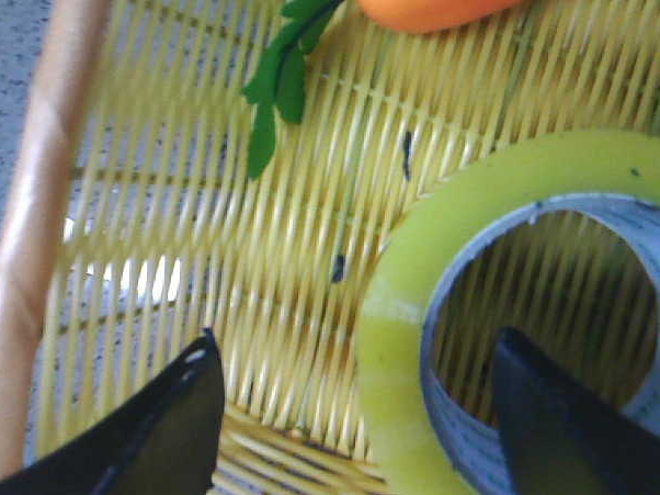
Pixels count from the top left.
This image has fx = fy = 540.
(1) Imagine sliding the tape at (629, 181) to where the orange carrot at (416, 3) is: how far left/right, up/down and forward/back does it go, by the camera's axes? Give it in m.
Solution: 0.046 left, 0.052 up and 0.026 forward
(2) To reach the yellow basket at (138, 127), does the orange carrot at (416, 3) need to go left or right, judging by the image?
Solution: left
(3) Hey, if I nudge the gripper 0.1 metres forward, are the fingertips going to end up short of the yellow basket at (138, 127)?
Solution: No.
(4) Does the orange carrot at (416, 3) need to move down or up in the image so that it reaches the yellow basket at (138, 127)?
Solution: down
